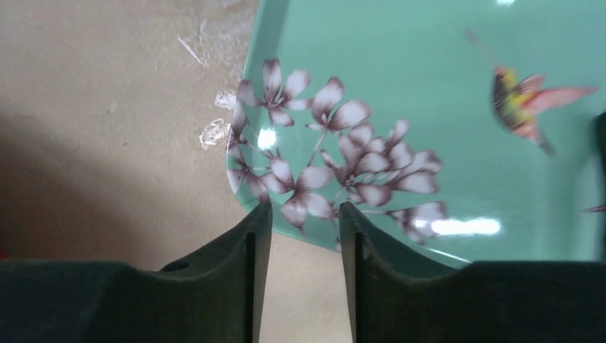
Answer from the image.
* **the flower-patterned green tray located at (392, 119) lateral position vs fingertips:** right by 4.9 centimeters
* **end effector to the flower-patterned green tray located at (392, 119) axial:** 5.4 centimeters
